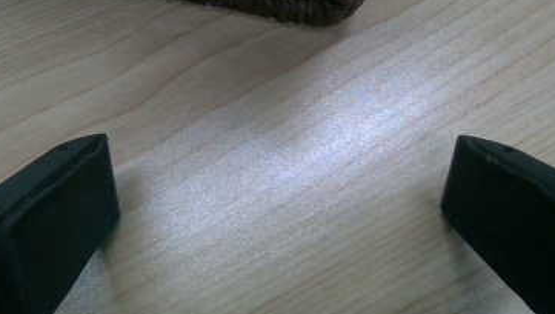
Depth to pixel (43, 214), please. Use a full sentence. The z-distance from the camera to pixel (43, 214) is 2.3 in.
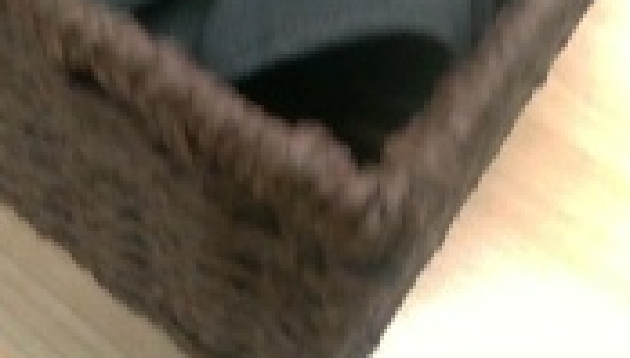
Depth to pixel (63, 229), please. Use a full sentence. The z-distance from the camera to pixel (63, 229) is 7.8 in.
